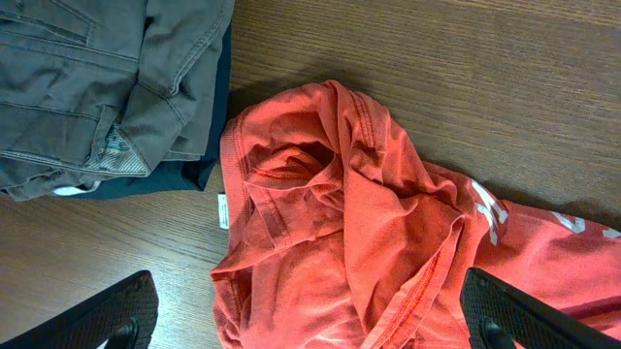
Is the red fabric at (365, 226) still farther away than 0.06 m along the line the tool tip is pointing? Return a boolean.
Answer:
true
Which way is the red fabric from the fingertips, left or right, and how far (m)? A rough figure will do.
Answer:
0.04 to the right
